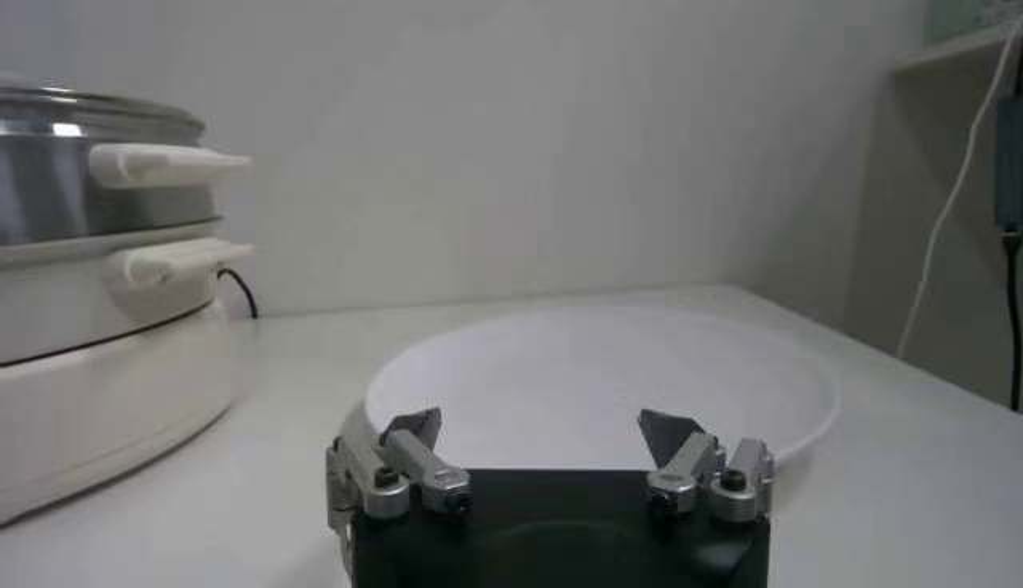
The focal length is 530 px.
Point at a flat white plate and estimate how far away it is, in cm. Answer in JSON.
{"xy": [606, 376], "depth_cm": 42.6}
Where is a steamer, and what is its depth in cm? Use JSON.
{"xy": [64, 184], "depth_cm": 27.4}
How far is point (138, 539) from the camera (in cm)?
26.5
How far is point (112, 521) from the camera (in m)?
0.281
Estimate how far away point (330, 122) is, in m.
0.667
